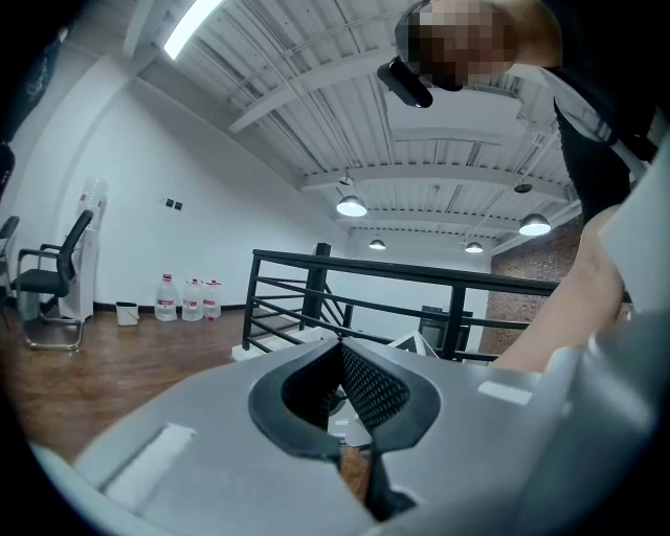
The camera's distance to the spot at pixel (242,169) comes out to 206 centimeters.
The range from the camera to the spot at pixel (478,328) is 438 centimeters.
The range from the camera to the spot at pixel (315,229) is 418 centimeters.
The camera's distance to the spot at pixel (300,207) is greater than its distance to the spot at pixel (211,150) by 195 centimeters.
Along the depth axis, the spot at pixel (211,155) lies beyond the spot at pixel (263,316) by 26 centimeters.
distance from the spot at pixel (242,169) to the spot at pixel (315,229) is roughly 238 centimeters
